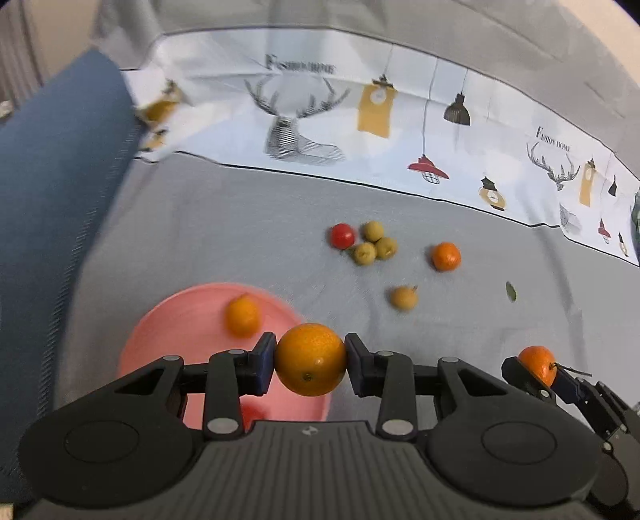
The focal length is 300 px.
Prompt: The spot at pixel column 506, row 218 to the spot at pixel column 285, row 299, how far?
A: 41 cm
B: 89 cm
C: 19 cm
Response: A

Prompt: So how far away from us is the spot at pixel column 521, row 109 in this picture?
A: 68 cm
B: 30 cm
C: 45 cm
Response: C

Prompt: Can you estimate how far the spot at pixel column 410, row 126 is from the spot at pixel column 481, row 267?
A: 29 cm
B: 12 cm
C: 44 cm
D: 19 cm
Response: A

Prompt: From this vantage point, how far off is the spot at pixel column 344, row 235?
A: 22 cm
B: 93 cm
C: 57 cm
D: 35 cm
Response: D

Prompt: I want to know how far the spot at pixel column 410, row 126 is from the camera.
A: 89 cm
B: 26 cm
C: 14 cm
D: 48 cm
Response: D

Prompt: What's the camera depth reading for the spot at pixel column 506, row 218?
A: 84 cm
B: 23 cm
C: 44 cm
Response: C

Prompt: Need depth of the spot at pixel column 285, row 299 from the camera.
A: 51 cm
B: 13 cm
C: 32 cm
D: 20 cm
Response: C

Prompt: Depth-wise, which is further back, the spot at pixel column 481, row 267 or the spot at pixel column 476, row 153?
A: the spot at pixel column 476, row 153
B: the spot at pixel column 481, row 267
Response: A

